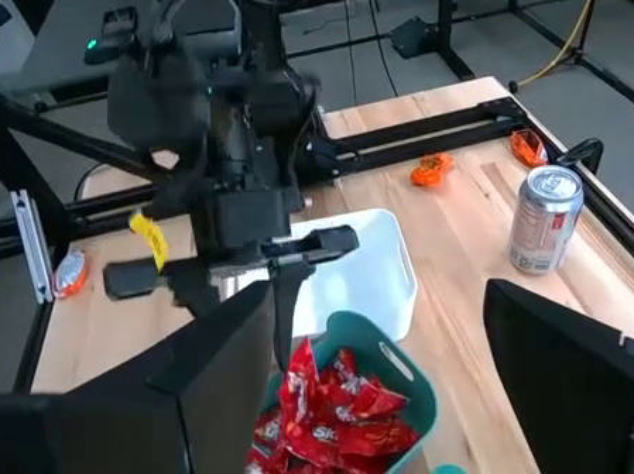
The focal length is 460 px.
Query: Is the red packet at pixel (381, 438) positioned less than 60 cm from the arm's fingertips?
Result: yes
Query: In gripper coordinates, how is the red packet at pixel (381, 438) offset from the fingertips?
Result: 2.4 cm right, 26.1 cm down, 20.9 cm forward
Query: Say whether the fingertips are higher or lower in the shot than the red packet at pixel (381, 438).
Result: higher
